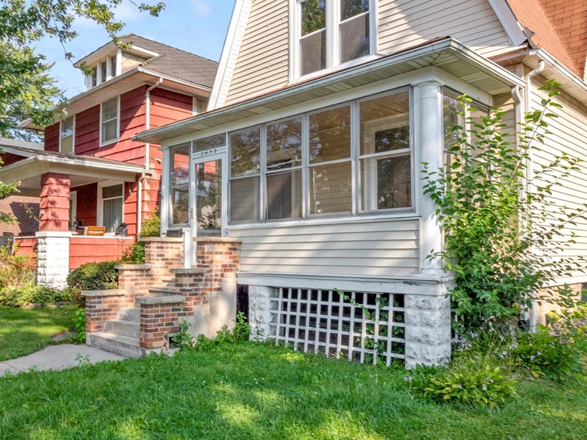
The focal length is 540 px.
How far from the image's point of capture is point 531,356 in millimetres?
6424

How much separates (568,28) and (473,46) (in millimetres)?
3174

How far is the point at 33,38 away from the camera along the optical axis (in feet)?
25.9

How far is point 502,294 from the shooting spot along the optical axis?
6528mm

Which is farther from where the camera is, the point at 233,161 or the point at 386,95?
the point at 233,161

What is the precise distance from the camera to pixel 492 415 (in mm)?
4942

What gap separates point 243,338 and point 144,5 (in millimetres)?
5670

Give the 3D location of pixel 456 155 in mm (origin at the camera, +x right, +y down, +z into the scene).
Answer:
(1917, -796, 6653)

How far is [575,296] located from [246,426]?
17.3ft

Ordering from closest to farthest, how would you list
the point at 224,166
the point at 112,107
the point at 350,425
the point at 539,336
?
the point at 350,425, the point at 539,336, the point at 224,166, the point at 112,107

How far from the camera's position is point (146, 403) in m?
4.77

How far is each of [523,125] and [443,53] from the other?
151 centimetres

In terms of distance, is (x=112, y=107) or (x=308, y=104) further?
(x=112, y=107)

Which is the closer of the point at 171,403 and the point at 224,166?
the point at 171,403

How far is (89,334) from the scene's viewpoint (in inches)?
308

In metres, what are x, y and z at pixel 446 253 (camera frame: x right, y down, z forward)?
(1.68, 0.35, 6.32)

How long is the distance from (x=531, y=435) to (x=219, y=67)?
27.6 feet

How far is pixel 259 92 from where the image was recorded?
10.1 meters

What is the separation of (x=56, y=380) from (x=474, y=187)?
194 inches

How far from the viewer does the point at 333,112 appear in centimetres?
760

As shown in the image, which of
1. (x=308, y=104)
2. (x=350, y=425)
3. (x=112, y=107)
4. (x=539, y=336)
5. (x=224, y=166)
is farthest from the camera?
(x=112, y=107)

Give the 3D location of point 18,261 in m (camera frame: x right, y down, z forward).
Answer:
(-6.74, 1.02, 12.70)

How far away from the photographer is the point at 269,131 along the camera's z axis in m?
8.40
